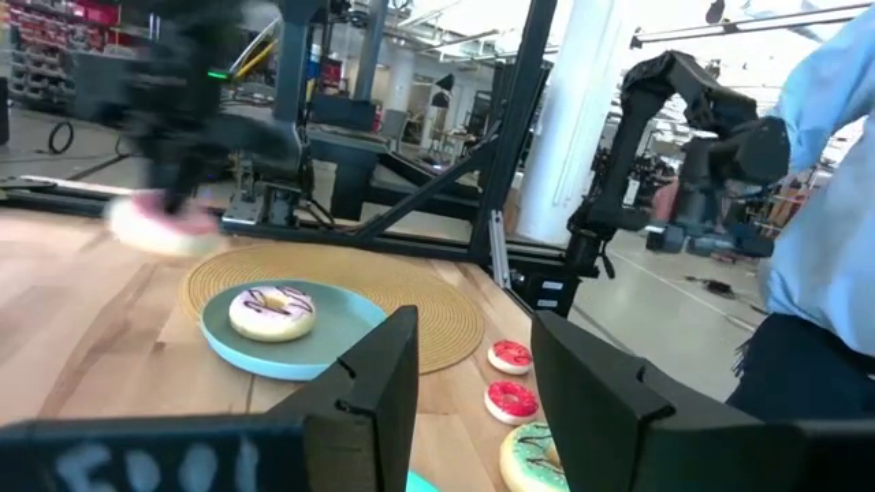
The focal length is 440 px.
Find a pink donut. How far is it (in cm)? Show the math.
Location: (512, 402)
Edge pixels: (487, 391), (535, 415)
Size in the image = √((535 - 487)² + (415 - 391)²) = 54 px
Real size ≈ 4.1 cm
Depth = focal length × real size / size in the image = 440 × 4.1 / 54 = 33.4 cm
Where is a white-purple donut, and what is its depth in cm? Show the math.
Location: (271, 313)
Edge pixels: (230, 313), (315, 313)
Size in the image = 315 - 230 = 85 px
Real size ≈ 6.7 cm
Depth = focal length × real size / size in the image = 440 × 6.7 / 85 = 34.7 cm
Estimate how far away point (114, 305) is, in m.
0.35
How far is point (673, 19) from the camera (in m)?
3.71
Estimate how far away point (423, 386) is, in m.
0.35
